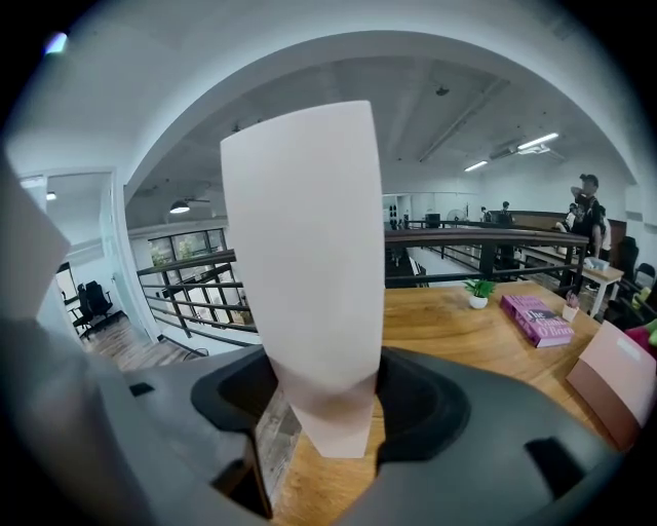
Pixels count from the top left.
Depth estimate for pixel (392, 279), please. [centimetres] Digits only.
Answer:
73.0
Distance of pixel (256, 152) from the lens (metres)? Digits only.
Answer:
0.041
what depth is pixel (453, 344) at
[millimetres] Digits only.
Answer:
282
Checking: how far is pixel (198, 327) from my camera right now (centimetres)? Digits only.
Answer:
143.7
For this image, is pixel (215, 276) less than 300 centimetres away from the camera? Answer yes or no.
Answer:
No.
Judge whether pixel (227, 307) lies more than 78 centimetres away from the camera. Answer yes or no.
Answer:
Yes.
